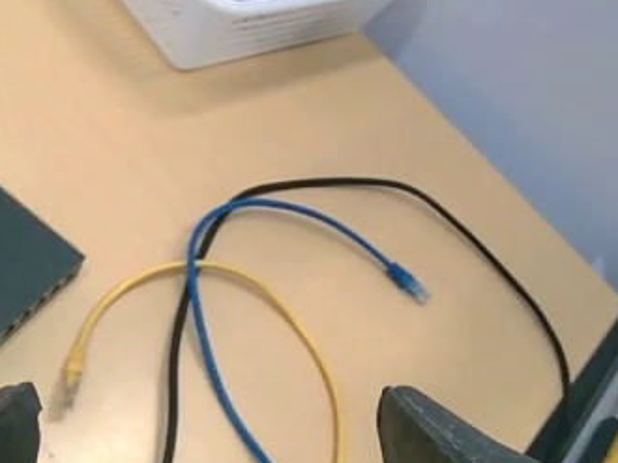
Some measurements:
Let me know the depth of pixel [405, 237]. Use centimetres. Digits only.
68.7
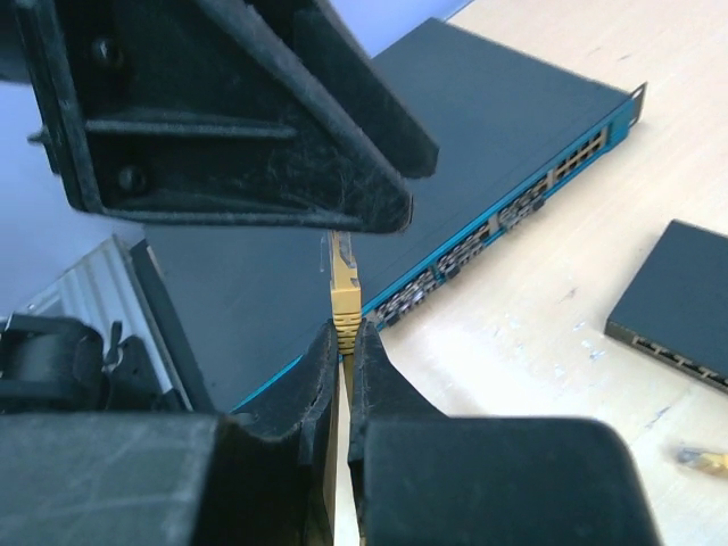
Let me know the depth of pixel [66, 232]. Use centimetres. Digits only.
57.6
